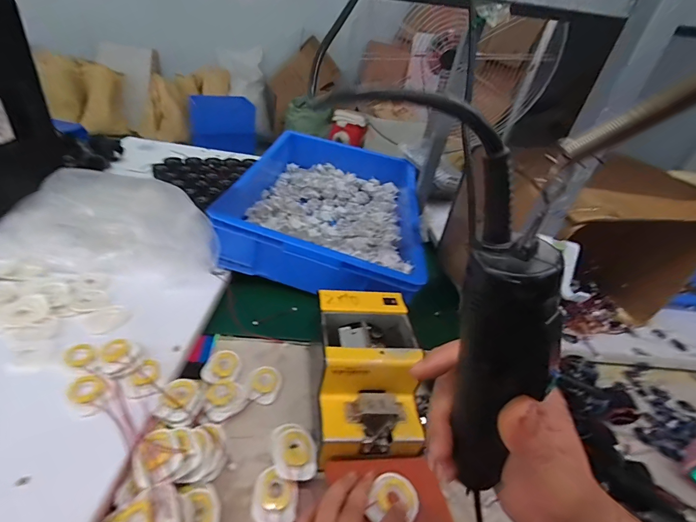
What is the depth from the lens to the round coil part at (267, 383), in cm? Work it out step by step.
Opposite edges: (265, 366), (265, 405)
Physical size across the line of sight ~ 6.0 cm
Size in pixels = 405 - 366 = 39 px
Focal length ~ 350 px
Distance = focal length * physical size / size in pixels = 350 * 6.0 / 39 = 53.8 cm
